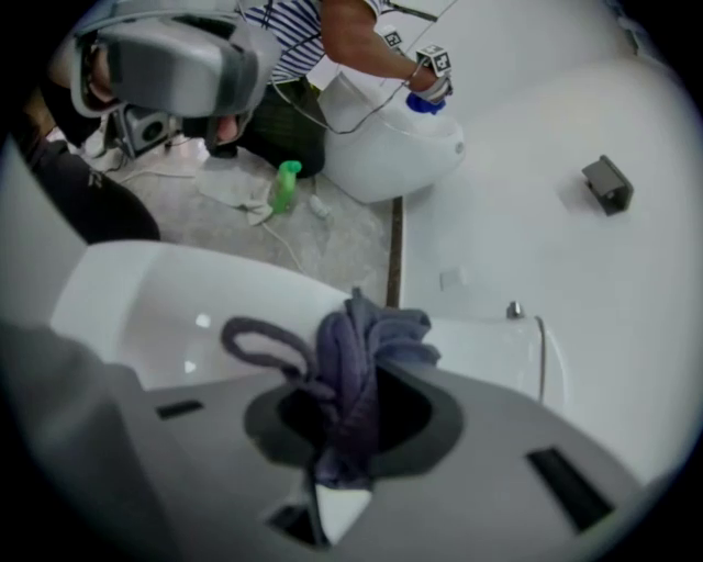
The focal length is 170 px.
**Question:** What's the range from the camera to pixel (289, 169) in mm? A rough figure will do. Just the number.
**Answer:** 422

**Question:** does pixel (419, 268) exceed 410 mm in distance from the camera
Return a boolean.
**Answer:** True

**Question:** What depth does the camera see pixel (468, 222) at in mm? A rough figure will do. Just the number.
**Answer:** 666

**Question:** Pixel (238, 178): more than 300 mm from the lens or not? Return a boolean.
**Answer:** True

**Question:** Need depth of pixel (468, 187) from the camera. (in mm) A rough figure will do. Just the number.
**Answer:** 724

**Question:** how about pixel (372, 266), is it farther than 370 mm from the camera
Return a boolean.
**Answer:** True

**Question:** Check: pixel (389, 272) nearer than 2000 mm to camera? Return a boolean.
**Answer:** True

